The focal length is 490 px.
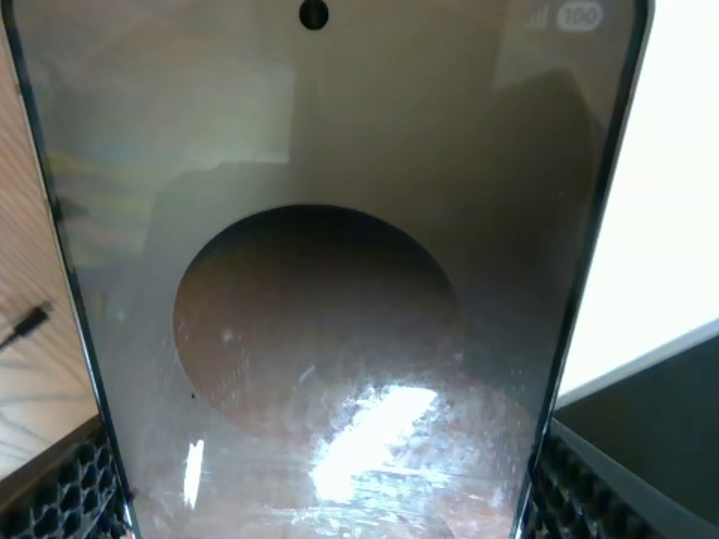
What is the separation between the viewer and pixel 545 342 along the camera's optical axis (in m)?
0.086

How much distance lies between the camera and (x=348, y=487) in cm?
9.8

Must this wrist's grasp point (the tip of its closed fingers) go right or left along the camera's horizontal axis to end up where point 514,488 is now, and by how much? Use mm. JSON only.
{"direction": "right", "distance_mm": 35}

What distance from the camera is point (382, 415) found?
92mm

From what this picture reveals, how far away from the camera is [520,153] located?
0.070 meters

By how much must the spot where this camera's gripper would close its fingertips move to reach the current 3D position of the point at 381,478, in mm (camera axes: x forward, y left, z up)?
(2, -10, -8)

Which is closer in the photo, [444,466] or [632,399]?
[444,466]

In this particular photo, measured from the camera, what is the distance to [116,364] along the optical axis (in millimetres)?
87

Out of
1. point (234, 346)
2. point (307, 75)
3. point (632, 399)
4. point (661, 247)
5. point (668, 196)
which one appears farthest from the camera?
point (632, 399)

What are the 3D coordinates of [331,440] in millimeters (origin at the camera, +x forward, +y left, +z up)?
(95, 6, -34)

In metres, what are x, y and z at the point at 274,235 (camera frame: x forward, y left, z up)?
(0.076, 0.013, 0.005)

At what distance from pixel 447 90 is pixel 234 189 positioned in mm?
33

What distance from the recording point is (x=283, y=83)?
0.065 metres

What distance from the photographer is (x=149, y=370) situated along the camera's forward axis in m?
0.088

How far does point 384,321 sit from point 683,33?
0.430 metres

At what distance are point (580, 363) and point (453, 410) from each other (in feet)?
2.430

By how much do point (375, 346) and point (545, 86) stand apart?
4.9 cm

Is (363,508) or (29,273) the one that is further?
(29,273)

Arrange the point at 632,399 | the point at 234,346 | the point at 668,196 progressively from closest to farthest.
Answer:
1. the point at 234,346
2. the point at 668,196
3. the point at 632,399

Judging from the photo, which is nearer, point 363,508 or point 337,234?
point 337,234

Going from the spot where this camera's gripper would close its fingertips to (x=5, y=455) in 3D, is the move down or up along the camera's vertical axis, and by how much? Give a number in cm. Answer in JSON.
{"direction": "down", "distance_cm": 15.4}

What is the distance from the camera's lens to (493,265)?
8.0 cm

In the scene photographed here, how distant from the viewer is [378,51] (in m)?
0.063

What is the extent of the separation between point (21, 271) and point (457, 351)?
0.328 metres

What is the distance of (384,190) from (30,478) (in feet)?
0.218

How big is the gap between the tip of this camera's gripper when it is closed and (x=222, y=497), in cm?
2.7

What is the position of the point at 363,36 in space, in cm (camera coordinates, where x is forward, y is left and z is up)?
(6.2, 0.0, 3.0)
